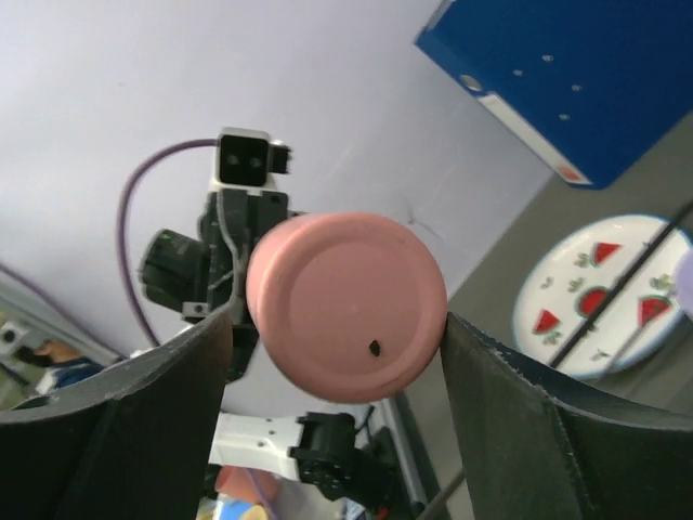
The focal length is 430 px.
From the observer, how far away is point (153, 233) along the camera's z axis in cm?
75.5

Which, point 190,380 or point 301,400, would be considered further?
point 301,400

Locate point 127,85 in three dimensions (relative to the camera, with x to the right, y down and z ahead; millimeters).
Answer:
(-353, -287, 676)

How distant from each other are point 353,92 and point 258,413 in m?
0.66

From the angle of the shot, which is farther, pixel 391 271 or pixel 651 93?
pixel 651 93

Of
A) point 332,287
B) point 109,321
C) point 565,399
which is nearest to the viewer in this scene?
point 565,399

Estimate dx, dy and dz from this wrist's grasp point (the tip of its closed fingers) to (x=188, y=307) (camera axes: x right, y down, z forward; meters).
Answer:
(-0.107, 0.010, 0.148)

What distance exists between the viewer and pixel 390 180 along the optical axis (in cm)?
75.9

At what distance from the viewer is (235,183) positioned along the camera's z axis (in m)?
0.34

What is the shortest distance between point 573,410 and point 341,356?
0.07 metres

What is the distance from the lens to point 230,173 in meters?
0.34

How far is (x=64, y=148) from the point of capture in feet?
2.30

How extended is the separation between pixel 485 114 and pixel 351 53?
0.826 feet

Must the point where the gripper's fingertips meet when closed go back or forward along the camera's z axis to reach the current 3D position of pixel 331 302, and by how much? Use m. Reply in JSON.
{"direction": "back", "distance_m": 0.022}

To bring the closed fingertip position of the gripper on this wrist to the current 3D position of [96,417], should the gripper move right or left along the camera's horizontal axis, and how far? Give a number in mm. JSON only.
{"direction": "left", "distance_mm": 36}

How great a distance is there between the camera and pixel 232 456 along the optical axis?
53.6cm

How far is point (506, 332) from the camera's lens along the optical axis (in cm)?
57.0

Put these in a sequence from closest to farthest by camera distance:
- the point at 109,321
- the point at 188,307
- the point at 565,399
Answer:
the point at 565,399, the point at 188,307, the point at 109,321

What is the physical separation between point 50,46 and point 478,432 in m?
0.83

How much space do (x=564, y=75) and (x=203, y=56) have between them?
0.53 m

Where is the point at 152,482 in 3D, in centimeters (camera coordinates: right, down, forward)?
(-3.9, 4.4, 8.5)

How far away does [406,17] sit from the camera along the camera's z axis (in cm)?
67.3

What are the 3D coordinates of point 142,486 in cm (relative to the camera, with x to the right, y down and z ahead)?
(-3.9, 4.3, 8.1)

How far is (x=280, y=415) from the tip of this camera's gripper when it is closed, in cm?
82.0

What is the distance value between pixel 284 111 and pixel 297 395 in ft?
1.84

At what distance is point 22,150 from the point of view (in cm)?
69.8

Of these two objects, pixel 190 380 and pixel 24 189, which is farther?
pixel 24 189
